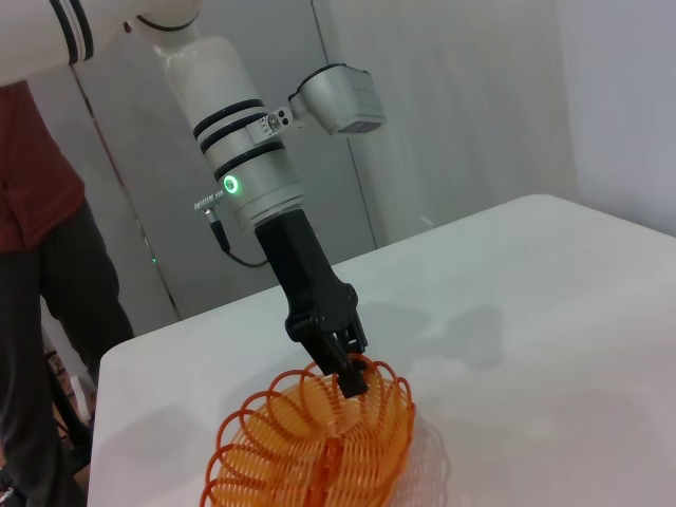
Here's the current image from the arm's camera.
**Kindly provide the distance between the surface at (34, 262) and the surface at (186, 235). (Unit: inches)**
Best guess: 34.1 inches.

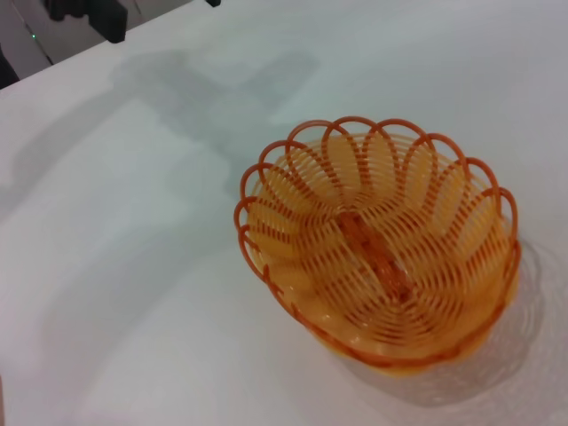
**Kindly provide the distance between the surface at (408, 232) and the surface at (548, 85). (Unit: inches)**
Best guess: 8.0 inches.

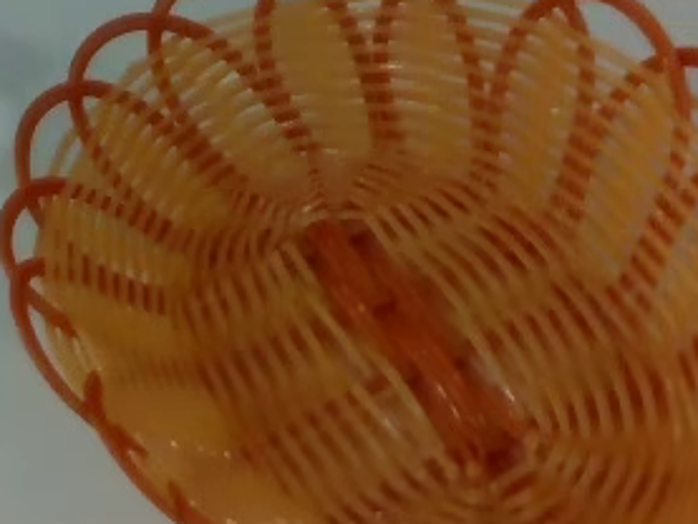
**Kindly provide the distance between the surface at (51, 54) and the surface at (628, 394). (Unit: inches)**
Best guess: 8.7 inches.

